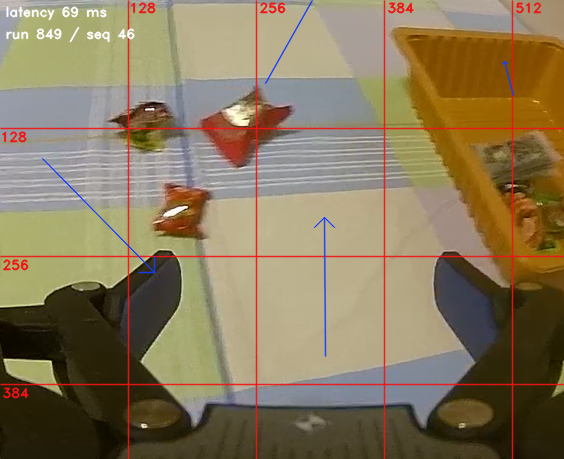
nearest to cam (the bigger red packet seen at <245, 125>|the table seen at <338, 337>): The table.
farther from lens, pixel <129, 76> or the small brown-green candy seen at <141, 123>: Pixel <129, 76>.
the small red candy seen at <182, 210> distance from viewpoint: 368 mm.
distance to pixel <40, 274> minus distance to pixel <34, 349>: 241 mm.
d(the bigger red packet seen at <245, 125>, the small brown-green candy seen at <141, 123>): 83 mm.
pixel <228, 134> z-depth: 416 mm.
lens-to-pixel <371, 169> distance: 435 mm.
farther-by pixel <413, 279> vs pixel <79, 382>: 293 mm.
